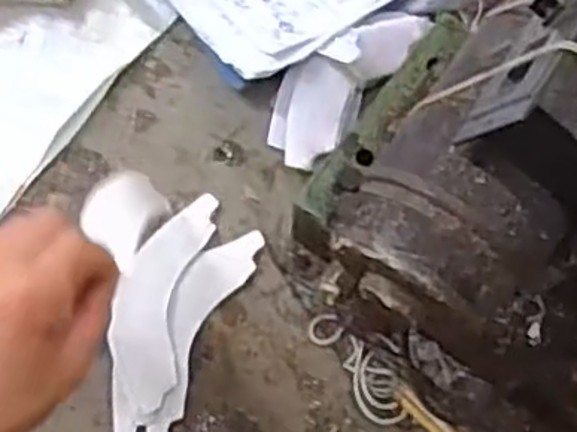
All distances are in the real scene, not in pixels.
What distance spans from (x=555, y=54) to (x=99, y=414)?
0.33m

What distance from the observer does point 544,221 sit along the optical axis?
14.94 inches

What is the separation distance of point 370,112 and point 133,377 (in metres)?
0.21

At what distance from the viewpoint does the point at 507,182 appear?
37.4cm

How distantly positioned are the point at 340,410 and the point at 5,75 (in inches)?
11.95

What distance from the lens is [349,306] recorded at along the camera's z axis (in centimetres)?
51.1

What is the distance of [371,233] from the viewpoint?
1.240 ft

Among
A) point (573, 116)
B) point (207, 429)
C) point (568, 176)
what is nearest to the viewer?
point (573, 116)

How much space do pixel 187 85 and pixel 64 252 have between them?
0.682 ft

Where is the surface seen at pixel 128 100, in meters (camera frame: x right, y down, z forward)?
(-0.104, -0.075, 0.558)

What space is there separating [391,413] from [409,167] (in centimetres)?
17.9

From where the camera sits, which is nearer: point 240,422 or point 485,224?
point 485,224

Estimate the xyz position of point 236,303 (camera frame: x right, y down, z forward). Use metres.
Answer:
(-0.032, 0.053, 0.523)

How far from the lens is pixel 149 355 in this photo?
1.679 feet

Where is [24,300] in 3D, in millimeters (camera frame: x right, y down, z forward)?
(-113, 36, 368)

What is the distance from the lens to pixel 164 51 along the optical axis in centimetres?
56.6

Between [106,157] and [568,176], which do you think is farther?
[106,157]

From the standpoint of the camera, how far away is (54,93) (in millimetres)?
552

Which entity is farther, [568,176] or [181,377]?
[181,377]

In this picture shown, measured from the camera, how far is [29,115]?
548 mm

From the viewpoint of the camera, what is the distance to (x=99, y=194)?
479 mm

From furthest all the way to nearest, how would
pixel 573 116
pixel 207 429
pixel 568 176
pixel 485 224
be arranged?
1. pixel 207 429
2. pixel 568 176
3. pixel 485 224
4. pixel 573 116

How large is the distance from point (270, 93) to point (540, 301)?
21.3 centimetres
